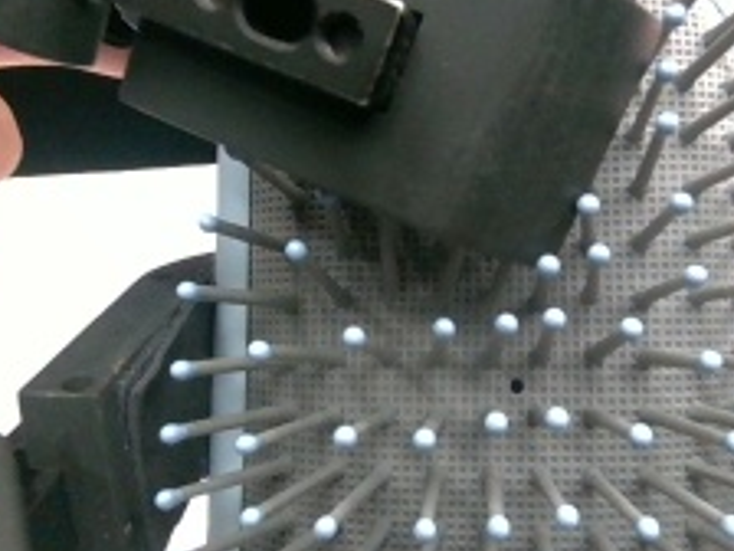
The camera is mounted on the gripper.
Operator: What is the distance between the camera and the brush located at column 512, row 428? Reply in plain English.
Robot: It's about 0.079 metres away.
Operator: Give the depth of the surface at column 666, row 234 relative to the camera. Reply in plain English.
Robot: Around 0.080 metres.
Operator: What's the camera's distance to the surface at column 575, row 313? Reply in plain English.
Robot: It's 0.079 metres away.
